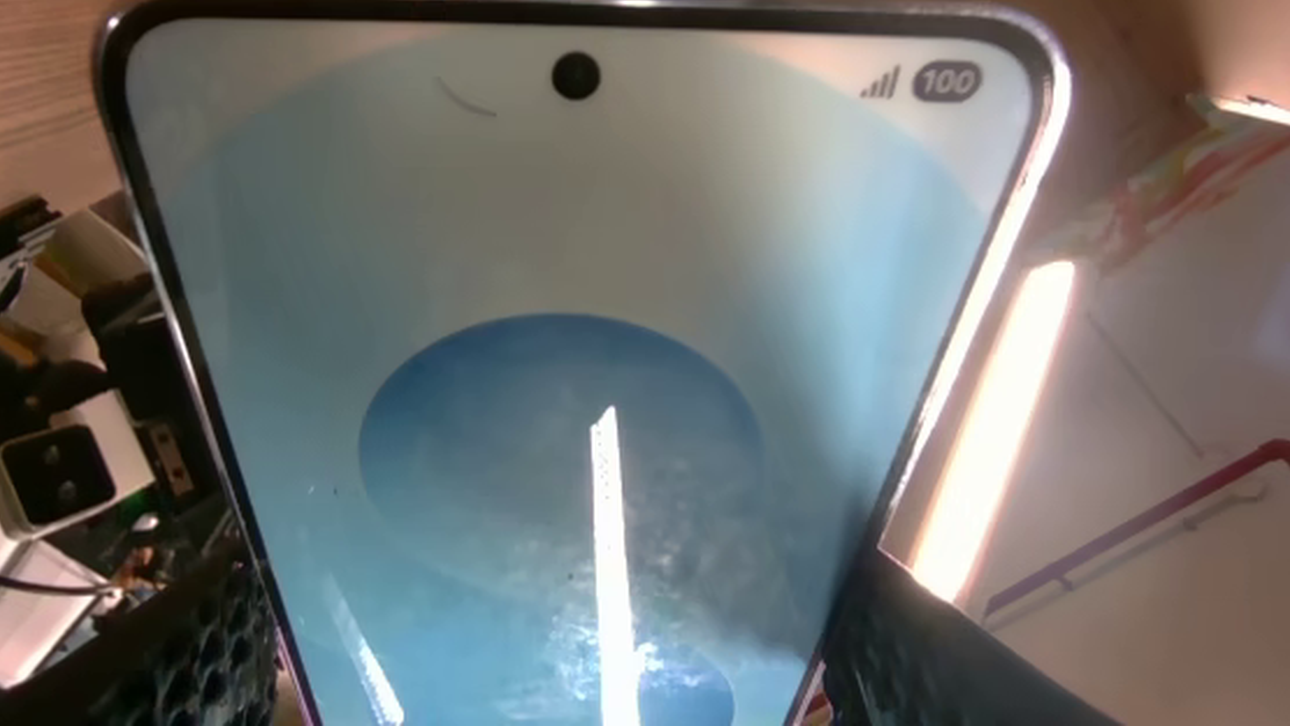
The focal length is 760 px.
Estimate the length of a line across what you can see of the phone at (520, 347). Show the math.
Physical size ~ 7.1 cm
Endpoints: (179, 347), (964, 347)
Apparent size = 964 - 179 = 785 px
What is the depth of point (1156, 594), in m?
2.011
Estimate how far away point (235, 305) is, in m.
0.065
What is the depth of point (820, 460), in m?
0.074
